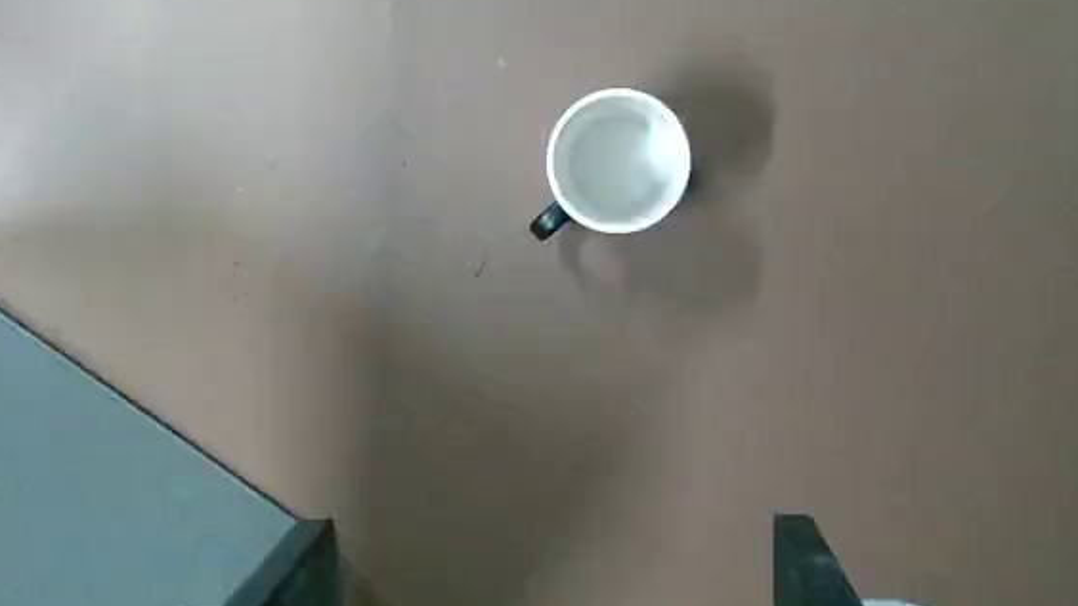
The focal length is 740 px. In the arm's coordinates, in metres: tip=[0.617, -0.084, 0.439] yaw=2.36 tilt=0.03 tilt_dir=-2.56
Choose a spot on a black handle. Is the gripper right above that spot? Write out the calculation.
Black handle: at (551, 218)
Going straight down, the gripper lands at: (590, 286)
Error right in the picture ≈ -0.025 m
Error up in the picture ≈ 0.055 m
Picture right, in the arm's axes = (cos(yaw), sin(yaw)) = (cos(2.36), sin(2.36)) = (-0.710, 0.704)
Picture up, in the arm's axes = (-sin(yaw), cos(yaw)) = (-0.704, -0.710)
Move = error right * picture right + error up * picture up = -0.025 * (-0.710, 0.704) + 0.055 * (-0.704, -0.710) = (-0.021, -0.057) m
Target = tip + move = (0.617, -0.084) + (-0.021, -0.057) = (0.596, -0.141) m
Distance to move = sqrt((-0.021)^2 + (-0.057)^2) = 0.061 m
Lined up (within 0.02 m)? 0.061 >= 0.02, so no
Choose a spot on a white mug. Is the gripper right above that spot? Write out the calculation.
White mug: at (620, 146)
Going straight down, the gripper lands at: (590, 286)
Error right in the picture ≈ 0.024 m
Error up in the picture ≈ 0.109 m
Picture right, in the arm's axes = (cos(yaw), sin(yaw)) = (cos(2.36), sin(2.36)) = (-0.710, 0.704)
Picture up, in the arm's axes = (-sin(yaw), cos(yaw)) = (-0.704, -0.710)
Move = error right * picture right + error up * picture up = 0.024 * (-0.710, 0.704) + 0.109 * (-0.704, -0.710) = (-0.094, -0.060) m
Target = tip + move = (0.617, -0.084) + (-0.094, -0.060) = (0.523, -0.144) m
Distance to move = sqrt((-0.094)^2 + (-0.060)^2) = 0.112 m
Lined up (within 0.02 m)? 0.112 >= 0.02, so no
